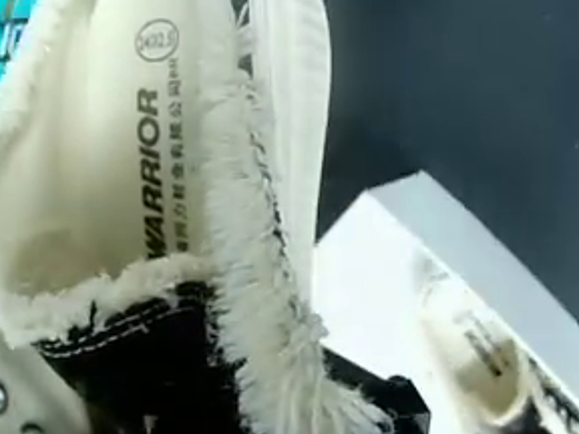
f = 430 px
Relative to the camera, the spot at pixel column 372, row 207 sits at a depth of 20 centimeters.
Looking at the spot at pixel column 21, row 390 and the spot at pixel column 513, row 308, the one further back is the spot at pixel column 513, row 308.
From the lens, the spot at pixel column 573, row 332 is about 25 centimeters away.
The estimated depth of the spot at pixel column 569, row 420 from the camera is 21 centimeters.
Going straight from the spot at pixel column 55, row 360 to the spot at pixel column 372, row 207 covers 16 centimeters.
Measured point to point, the spot at pixel column 569, row 420 and the spot at pixel column 21, row 390 are 29 centimeters apart.
The spot at pixel column 119, row 31 lies at roughly 9 centimeters from the camera.
From the look of it, the spot at pixel column 55, row 360 is 8 centimeters from the camera.
